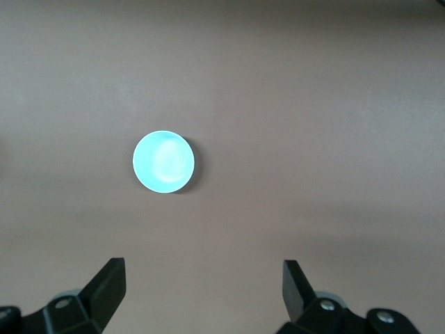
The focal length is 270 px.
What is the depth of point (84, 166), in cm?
57.2
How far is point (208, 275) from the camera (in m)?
0.572
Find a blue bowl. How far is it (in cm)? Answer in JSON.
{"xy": [163, 161], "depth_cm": 55.5}
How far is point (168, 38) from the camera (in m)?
0.535
